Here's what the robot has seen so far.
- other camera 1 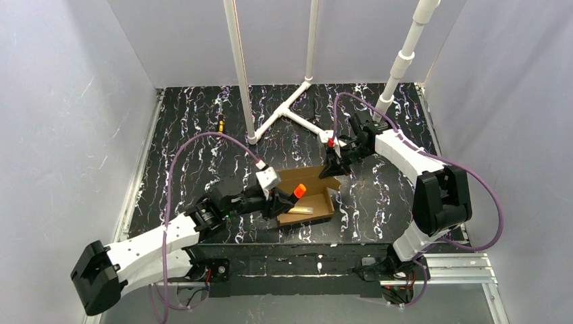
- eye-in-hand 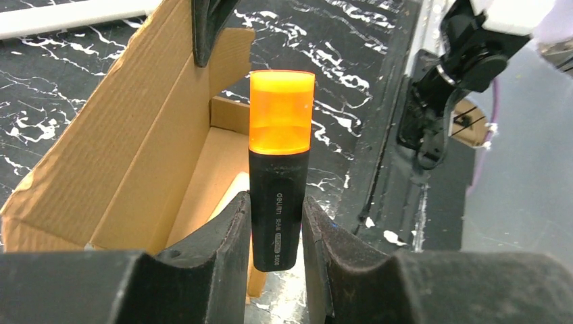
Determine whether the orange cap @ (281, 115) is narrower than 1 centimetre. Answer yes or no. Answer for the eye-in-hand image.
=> no
